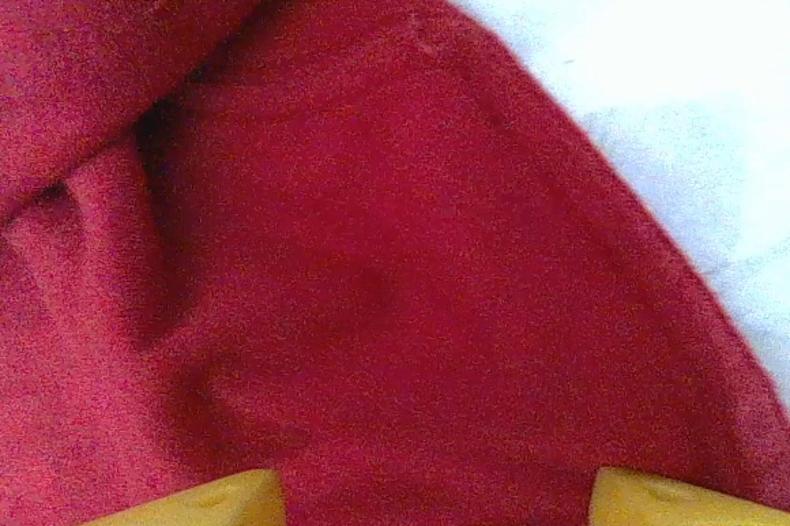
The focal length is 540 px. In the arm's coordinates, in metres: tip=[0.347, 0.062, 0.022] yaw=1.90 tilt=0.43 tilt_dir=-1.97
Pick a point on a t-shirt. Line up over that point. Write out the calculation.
T-shirt: pixel (341, 237)
Where the gripper would land: (449, 477)
Gap right in the image ≈ -0.021 m
Gap up in the image ≈ 0.044 m
Image right, in the arm's axes = (cos(yaw), sin(yaw)) = (cos(1.90), sin(1.90)) = (-0.323, 0.946)
Image up, in the arm's axes = (-sin(yaw), cos(yaw)) = (-0.946, -0.323)
Move = gap right × image right + gap up × image up = -0.021 × (-0.323, 0.946) + 0.044 × (-0.946, -0.323) = (-0.035, -0.034) m
New position = tip + move = (0.347, 0.062) + (-0.035, -0.034) = (0.312, 0.028) m
Length of the move = √((-0.035)² + (-0.034)²) = 0.049 m
Already lined up (within 0.02 m)? 0.049 ≥ 0.02, so no
